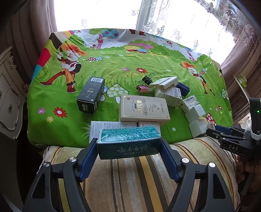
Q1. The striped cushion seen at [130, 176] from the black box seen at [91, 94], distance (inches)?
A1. ~6.5 inches

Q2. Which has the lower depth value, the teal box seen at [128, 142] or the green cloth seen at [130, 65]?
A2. the teal box

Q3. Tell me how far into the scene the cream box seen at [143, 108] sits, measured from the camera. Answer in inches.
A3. ~7.4 inches

